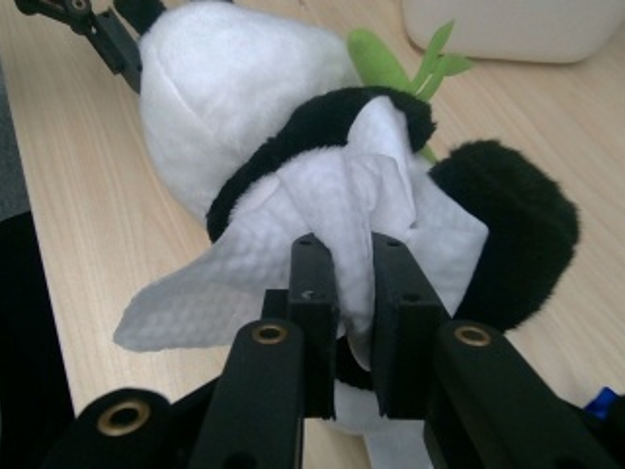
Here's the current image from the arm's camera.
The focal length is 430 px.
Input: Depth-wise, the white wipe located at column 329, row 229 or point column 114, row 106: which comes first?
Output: Pretty sure it's the white wipe located at column 329, row 229.
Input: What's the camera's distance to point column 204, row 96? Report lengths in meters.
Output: Point column 204, row 96 sits about 0.176 m away.
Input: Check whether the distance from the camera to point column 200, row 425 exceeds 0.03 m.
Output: Yes
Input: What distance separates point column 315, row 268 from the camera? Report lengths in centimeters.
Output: Roughly 8.7 cm.
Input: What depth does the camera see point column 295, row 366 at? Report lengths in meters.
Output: 0.061 m from the camera.
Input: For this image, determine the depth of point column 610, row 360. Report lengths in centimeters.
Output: 25.4 cm, roughly.
